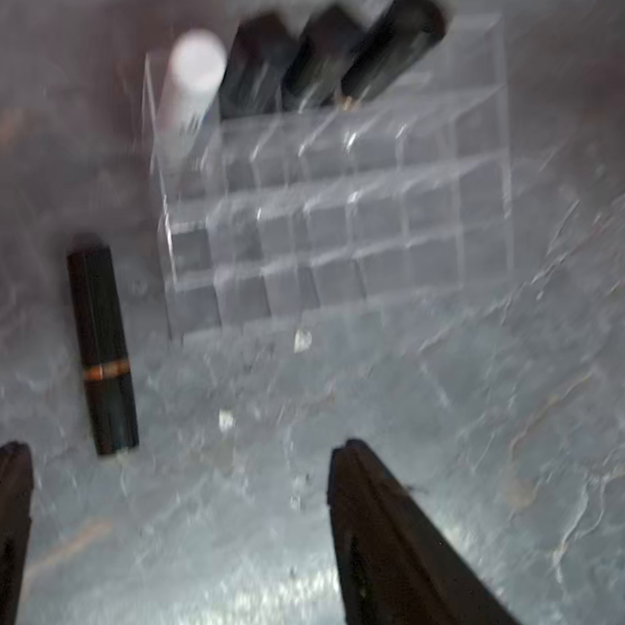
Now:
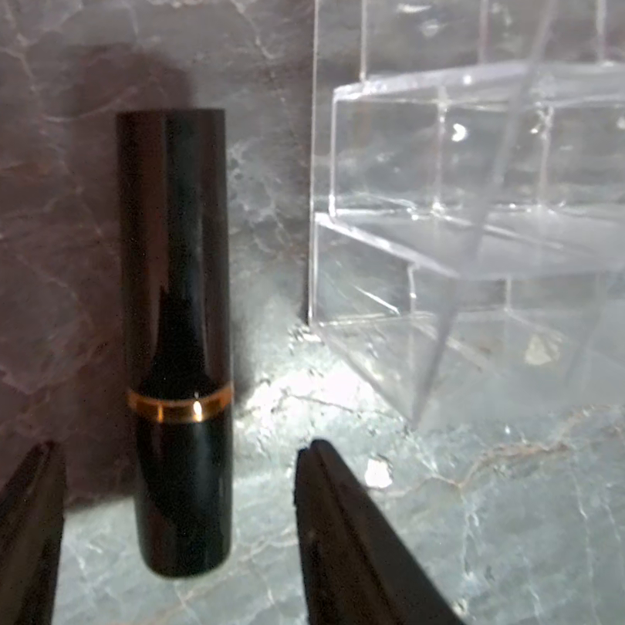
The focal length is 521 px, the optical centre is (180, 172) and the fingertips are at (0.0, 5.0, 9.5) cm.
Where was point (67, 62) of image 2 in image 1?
[47, 239]
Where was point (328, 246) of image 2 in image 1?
[174, 300]
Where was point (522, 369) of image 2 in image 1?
[296, 354]
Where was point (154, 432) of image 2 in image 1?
[92, 386]
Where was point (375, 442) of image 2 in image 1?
[221, 400]
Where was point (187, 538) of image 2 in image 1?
[113, 434]
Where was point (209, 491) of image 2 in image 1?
[122, 410]
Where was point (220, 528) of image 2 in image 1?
[130, 428]
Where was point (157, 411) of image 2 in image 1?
[91, 375]
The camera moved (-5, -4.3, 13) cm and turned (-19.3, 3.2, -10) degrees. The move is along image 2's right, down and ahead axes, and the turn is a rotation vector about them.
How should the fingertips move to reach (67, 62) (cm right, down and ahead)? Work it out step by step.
In image 1: (47, 239)
Lens distortion: small
With the camera's turn undone = (47, 239) rotated by (19.3, -3.2, 10) degrees = (18, 34)
Shift in x = 18 - 67 = -49 px
Pixels from centre = 18 - 180 = -162 px
Depth = (focal length · move right - pixels from centre · move ahead) / shift = (521 · (-5) - (-162) · 13) / (-49) = (-2605 - (-2106)) / (-49) = -499 / (-49) = 10.2 cm
Right of the camera = (x - centre x) · depth / focal length = (67 - 180) · 10.2 / 521 = -2.2 cm
Down from the camera = (y - centre y) · depth / focal length = (62 - 172) · 10.2 / 521 = -2.2 cm
From the fingertips = (right, down, depth) - fingertips = (-2.2, -2.2, 10.2) - (0.0, 5.0, 9.5) = (-2.2, -7.2, 0.7) cm
Between the fingers? no
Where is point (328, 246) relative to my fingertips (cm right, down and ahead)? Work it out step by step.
In image 1: (174, 300)
Lens distortion: small
With the camera's turn undone = (174, 300) rotated by (19.3, -3.2, 10) degrees = (139, 117)
Shift in x = 139 - 328 = -189 px
Pixels from centre = 139 - 180 = -41 px
Depth = (focal length · move right - pixels from centre · move ahead) / shift = (521 · (-5) - (-41) · 13) / (-189) = (-2605 - (-533)) / (-189) = -2072 / (-189) = 11.0 cm
Right of the camera = (x - centre x) · depth / focal length = (328 - 180) · 11.0 / 521 = 3.1 cm
Down from the camera = (y - centre y) · depth / focal length = (246 - 172) · 11.0 / 521 = 1.6 cm
From the fingertips = (right, down, depth) - fingertips = (3.1, 1.6, 11.0) - (0.0, 5.0, 9.5) = (3.1, -3.4, 1.5) cm
Between the fingers? no
